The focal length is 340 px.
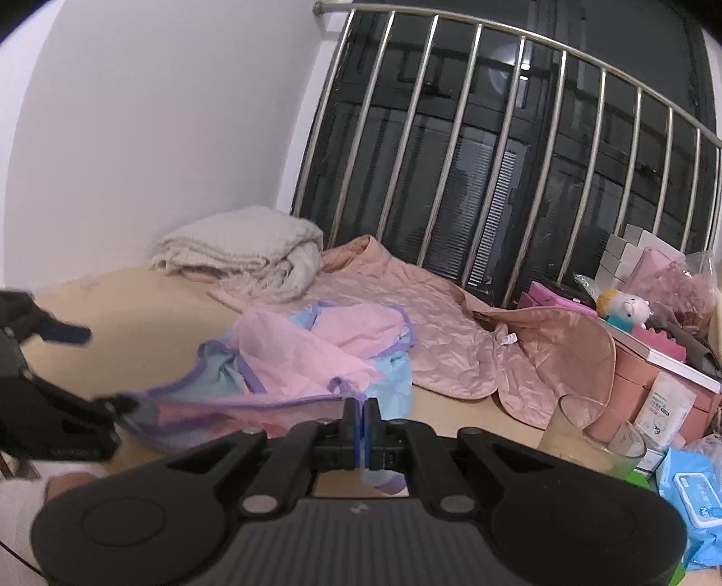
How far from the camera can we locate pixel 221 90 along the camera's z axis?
61.0 cm

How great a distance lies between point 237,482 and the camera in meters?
0.07

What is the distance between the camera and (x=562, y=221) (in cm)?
78.5

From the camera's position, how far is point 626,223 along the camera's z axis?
707mm

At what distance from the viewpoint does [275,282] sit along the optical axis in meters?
0.56

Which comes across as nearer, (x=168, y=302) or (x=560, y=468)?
(x=560, y=468)

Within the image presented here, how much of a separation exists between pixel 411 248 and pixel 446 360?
1.780ft

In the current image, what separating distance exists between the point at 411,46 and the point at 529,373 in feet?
3.30

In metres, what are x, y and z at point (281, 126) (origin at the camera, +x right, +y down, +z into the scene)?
(-0.253, -0.637, 0.908)

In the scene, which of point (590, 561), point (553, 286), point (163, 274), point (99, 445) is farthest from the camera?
point (553, 286)

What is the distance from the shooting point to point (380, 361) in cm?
43.1

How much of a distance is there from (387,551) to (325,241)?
100.2cm

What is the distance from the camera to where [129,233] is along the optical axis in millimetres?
549

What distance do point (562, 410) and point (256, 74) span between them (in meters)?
0.99

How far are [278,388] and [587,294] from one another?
2.411 ft

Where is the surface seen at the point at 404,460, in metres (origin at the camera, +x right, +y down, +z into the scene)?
(0.013, 0.039, 0.091)

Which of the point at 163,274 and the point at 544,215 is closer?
the point at 163,274

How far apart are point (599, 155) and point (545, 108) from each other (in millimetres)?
209

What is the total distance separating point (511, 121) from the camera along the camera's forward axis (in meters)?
0.74

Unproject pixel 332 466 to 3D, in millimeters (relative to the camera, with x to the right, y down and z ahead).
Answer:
(-8, 41, 93)

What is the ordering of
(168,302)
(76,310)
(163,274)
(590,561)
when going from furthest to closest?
(163,274) > (168,302) > (76,310) > (590,561)

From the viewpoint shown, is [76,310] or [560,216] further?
[560,216]

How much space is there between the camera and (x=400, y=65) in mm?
804
